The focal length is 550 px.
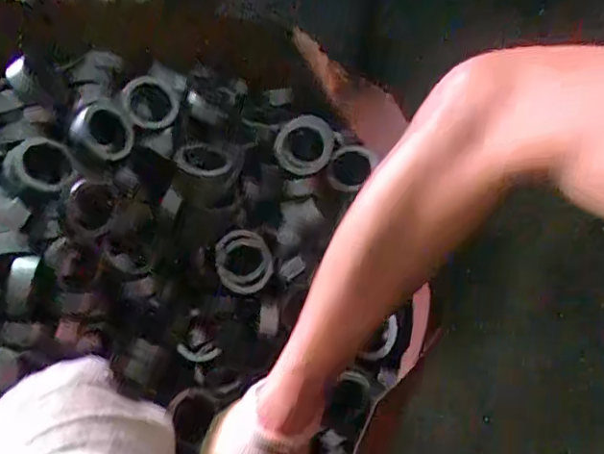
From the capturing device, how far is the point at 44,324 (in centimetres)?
45.2

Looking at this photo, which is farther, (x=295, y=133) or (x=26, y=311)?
(x=295, y=133)

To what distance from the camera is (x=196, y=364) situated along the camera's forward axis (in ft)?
1.742

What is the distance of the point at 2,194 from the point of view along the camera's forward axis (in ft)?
1.494

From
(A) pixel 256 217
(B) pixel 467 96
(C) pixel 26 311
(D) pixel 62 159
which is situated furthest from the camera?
(A) pixel 256 217

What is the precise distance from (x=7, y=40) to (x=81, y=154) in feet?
0.398

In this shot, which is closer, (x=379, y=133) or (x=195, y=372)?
(x=195, y=372)

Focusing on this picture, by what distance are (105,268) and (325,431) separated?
24.0cm

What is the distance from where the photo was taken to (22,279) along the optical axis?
1.404ft

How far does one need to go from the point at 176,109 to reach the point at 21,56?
0.143 metres

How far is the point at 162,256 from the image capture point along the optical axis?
52.6 centimetres

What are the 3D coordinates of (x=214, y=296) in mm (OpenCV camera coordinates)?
(-85, 68, 533)

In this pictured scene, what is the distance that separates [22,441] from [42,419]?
11 millimetres

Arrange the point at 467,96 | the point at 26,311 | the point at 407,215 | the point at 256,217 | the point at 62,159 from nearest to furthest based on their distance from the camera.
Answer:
the point at 467,96
the point at 407,215
the point at 26,311
the point at 62,159
the point at 256,217

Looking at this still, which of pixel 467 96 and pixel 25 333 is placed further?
pixel 25 333

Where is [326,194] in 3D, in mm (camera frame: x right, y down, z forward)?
(23, -31, 526)

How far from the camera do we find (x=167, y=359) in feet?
1.699

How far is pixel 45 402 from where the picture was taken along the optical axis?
0.235 metres

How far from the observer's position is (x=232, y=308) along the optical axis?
0.530 m

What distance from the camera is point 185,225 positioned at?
0.533m

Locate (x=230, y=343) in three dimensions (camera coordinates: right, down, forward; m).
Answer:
(-0.069, 0.114, 0.532)

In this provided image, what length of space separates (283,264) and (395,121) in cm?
20.1
